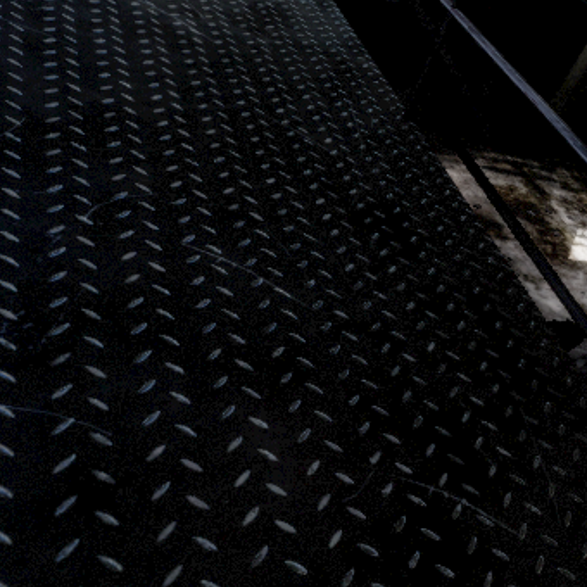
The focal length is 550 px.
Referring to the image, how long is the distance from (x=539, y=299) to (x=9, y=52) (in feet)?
29.0

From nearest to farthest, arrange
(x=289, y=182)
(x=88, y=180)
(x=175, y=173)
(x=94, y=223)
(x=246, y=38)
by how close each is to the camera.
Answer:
(x=94, y=223), (x=88, y=180), (x=175, y=173), (x=289, y=182), (x=246, y=38)

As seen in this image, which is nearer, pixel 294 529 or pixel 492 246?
pixel 294 529

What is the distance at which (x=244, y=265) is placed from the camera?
4.22 ft

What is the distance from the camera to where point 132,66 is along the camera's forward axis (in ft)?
5.81

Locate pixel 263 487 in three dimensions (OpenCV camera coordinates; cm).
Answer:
(-5, 32, 91)

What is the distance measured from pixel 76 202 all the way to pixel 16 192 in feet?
0.35

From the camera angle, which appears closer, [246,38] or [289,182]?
[289,182]

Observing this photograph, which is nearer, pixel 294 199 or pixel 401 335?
pixel 401 335

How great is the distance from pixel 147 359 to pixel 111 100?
86 centimetres

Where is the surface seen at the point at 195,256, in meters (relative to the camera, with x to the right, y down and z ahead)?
(-0.20, -0.07, 1.26)

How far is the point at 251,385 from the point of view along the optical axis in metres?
1.05

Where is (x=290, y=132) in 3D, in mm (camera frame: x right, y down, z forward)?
(9, -488, 1785)

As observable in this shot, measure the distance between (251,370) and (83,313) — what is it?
1.01 feet

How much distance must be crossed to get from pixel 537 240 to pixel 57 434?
1090 cm

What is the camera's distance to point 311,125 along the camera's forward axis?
1860 mm

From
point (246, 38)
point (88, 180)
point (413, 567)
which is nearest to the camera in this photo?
point (413, 567)

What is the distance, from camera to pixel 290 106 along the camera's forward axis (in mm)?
1909

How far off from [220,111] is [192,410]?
1.05 meters

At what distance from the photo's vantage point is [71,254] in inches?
46.2

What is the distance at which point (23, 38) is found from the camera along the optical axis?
169 centimetres

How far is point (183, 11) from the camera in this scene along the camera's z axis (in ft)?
7.11

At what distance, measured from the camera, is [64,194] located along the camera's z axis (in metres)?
1.29
